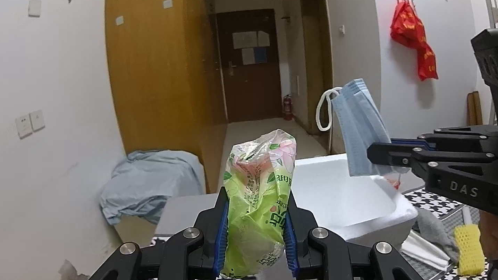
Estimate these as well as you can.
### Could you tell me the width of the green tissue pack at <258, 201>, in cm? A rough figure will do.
I'd estimate 3 cm.

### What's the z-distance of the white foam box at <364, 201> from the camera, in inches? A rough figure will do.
10 in, roughly.

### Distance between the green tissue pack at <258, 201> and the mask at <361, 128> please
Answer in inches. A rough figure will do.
The distance is about 5 in.

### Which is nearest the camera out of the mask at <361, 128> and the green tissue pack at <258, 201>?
the green tissue pack

